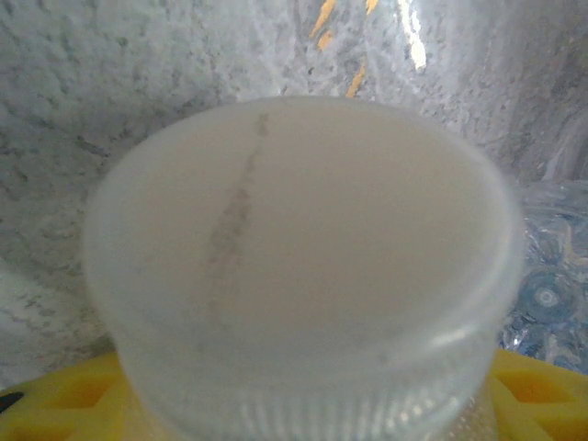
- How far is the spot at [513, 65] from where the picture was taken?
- Estimated at 8.3 cm.
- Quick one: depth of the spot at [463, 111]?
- 8.6 cm.
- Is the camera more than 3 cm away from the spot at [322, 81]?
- yes
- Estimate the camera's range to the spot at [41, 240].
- Looks like 6.2 cm.
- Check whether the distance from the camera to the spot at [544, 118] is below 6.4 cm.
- no
